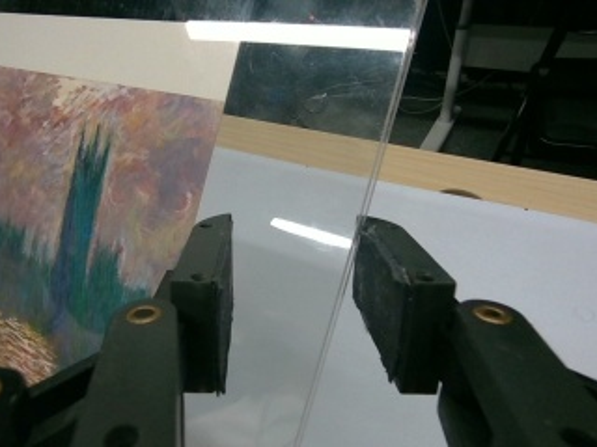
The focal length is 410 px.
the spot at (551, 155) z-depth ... 89.7 centimeters
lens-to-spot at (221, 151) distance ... 11.6 centimeters
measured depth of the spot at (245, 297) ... 11.3 centimeters
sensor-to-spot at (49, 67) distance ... 15.2 centimeters
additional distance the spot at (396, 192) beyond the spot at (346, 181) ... 28.4 centimeters
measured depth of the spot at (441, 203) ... 36.6 centimeters
